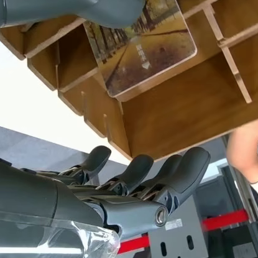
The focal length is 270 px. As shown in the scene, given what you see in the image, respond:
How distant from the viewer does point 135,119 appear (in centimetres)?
22.6

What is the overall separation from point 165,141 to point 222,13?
9.6 cm

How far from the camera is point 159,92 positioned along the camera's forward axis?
0.221 m

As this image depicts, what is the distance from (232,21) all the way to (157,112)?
93 mm

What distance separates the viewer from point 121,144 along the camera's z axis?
8.32 inches

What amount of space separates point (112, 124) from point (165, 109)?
4.3 cm

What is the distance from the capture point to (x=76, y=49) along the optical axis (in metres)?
0.172

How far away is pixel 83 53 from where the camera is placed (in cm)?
16.7

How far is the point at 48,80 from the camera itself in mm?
165

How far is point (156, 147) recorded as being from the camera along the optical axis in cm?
20.6

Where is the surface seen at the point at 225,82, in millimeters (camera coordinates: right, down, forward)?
(70, -34, 190)

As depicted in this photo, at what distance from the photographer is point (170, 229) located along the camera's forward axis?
985mm

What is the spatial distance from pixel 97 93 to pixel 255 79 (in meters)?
0.115

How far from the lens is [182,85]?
0.210m

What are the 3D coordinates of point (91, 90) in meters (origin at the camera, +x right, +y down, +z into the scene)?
(-0.028, -0.029, 0.202)

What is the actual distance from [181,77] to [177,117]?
3.4 cm

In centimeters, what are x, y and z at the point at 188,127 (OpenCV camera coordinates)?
(4.4, -0.1, 19.5)
